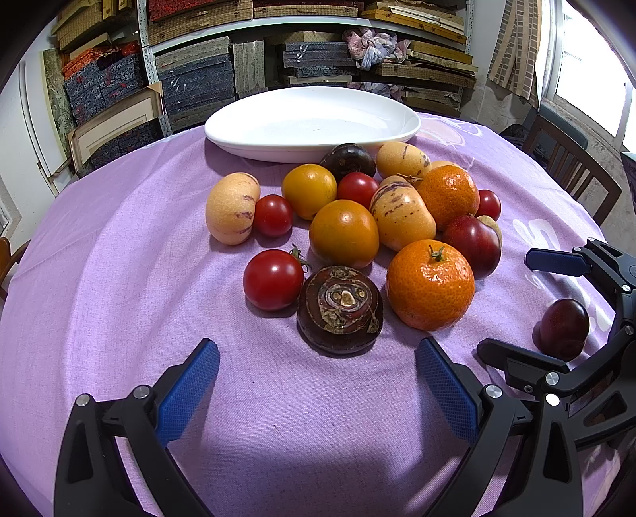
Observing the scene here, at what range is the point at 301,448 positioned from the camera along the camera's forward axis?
84 millimetres

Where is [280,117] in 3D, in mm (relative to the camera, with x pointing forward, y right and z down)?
(286, -54, -211)

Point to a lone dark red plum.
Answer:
(563, 329)

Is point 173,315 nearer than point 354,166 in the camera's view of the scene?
Yes

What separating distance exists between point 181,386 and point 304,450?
2.25 inches

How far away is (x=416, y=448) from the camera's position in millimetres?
81

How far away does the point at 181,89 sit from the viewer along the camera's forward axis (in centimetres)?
86.0

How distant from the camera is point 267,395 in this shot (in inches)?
3.85

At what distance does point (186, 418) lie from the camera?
6.7cm

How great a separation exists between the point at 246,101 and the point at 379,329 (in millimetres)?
359

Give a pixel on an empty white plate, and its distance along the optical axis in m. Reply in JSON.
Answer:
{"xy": [313, 121], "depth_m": 0.273}

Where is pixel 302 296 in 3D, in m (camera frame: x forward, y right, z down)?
(0.103, -0.007, 0.011)

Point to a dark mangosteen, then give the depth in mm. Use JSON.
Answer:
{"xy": [340, 309], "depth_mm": 95}

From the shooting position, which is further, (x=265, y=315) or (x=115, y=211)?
(x=115, y=211)

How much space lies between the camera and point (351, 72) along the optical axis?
101.6 centimetres

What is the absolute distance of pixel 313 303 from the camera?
0.10 m

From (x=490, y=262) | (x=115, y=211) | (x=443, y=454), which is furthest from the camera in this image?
(x=115, y=211)

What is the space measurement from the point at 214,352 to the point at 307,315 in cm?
4.8

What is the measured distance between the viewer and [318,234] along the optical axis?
11.6cm
